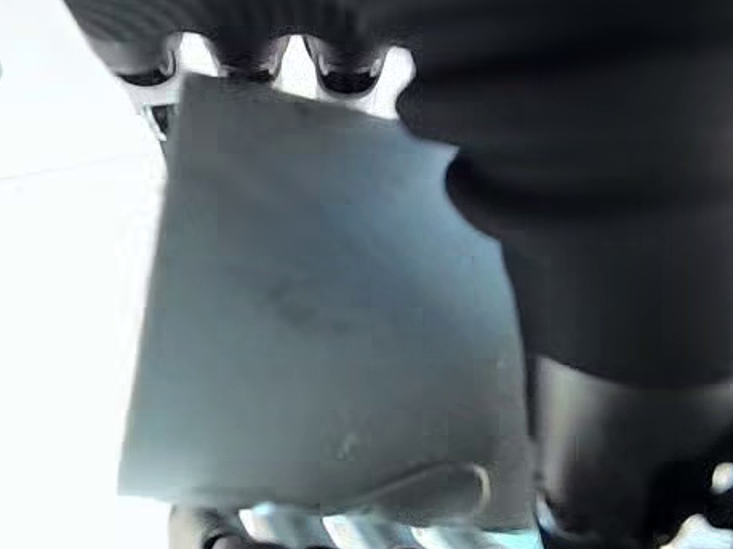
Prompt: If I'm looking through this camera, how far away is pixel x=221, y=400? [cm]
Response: 9.6

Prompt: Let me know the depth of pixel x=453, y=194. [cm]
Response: 6.5

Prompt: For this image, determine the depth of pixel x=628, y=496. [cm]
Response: 7.6

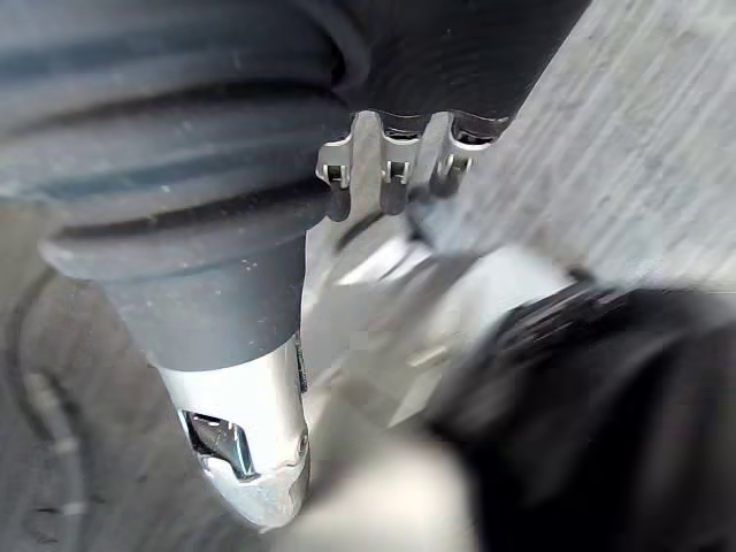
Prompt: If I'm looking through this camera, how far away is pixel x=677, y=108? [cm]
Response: 52.0

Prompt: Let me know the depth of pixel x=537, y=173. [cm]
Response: 55.9

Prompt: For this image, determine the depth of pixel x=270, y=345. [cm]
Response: 6.6

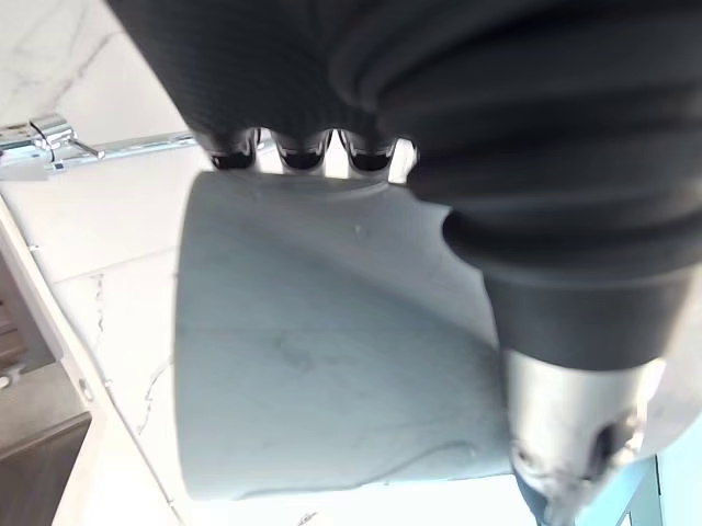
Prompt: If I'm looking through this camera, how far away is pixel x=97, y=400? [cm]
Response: 42.7

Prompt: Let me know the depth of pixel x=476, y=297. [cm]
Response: 8.9

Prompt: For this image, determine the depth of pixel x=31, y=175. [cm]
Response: 38.8

